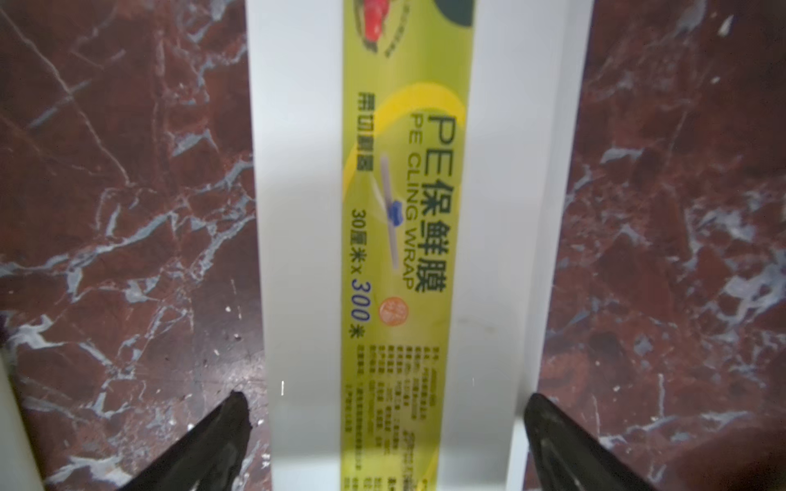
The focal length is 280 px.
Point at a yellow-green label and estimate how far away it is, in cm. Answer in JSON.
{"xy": [407, 39], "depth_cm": 6.7}
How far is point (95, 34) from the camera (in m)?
0.09
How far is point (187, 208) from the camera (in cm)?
10.4
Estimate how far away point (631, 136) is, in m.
0.10
